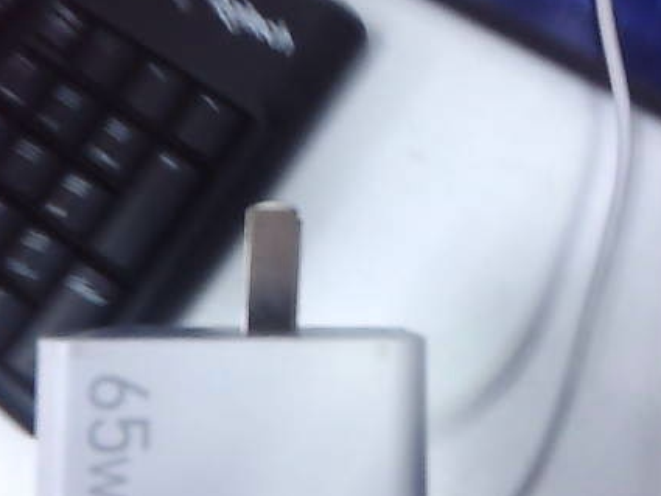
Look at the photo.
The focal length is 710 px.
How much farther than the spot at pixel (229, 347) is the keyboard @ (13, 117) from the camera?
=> Depth difference is 13 centimetres.
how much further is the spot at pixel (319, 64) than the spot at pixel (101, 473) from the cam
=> The spot at pixel (319, 64) is farther by 13 centimetres.
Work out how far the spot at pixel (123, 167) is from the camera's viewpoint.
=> About 20 centimetres from the camera.
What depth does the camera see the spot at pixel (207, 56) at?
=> Roughly 20 centimetres from the viewpoint.
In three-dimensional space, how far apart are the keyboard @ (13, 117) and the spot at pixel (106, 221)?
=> That's roughly 5 centimetres.
